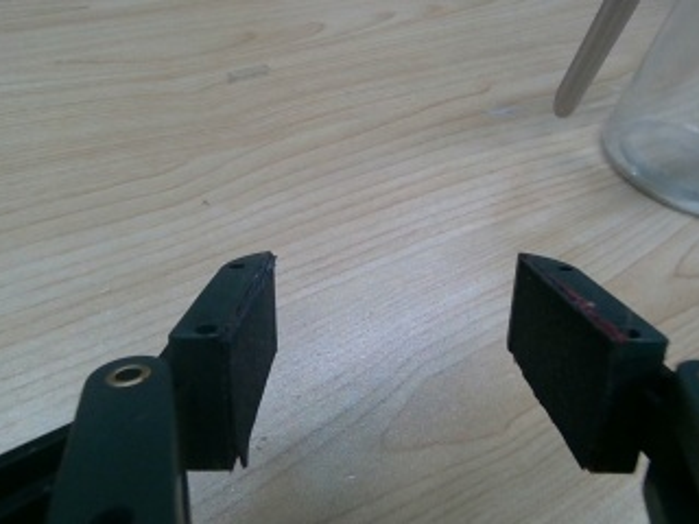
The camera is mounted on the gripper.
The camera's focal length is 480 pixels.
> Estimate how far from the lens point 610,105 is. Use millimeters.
Approximately 246 mm.
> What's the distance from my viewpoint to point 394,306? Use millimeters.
Close to 151 mm.
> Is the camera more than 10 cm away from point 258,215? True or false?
true
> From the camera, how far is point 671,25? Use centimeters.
17.8 cm from the camera.
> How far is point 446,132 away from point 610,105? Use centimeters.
Looks like 9.9 cm.
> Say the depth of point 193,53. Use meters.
It's 0.240 m away.
